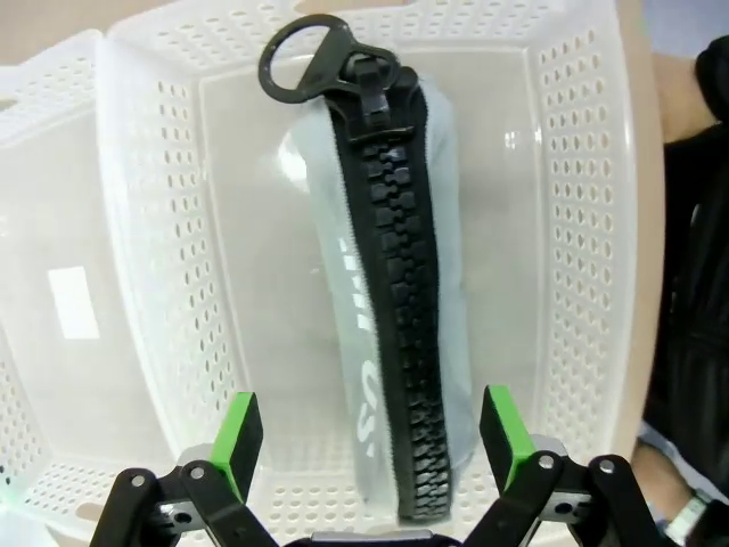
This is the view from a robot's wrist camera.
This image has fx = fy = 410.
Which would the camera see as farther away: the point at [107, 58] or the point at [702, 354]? The point at [702, 354]
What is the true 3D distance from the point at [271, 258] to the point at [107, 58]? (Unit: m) About 0.136 meters
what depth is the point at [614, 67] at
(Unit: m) About 0.131 meters
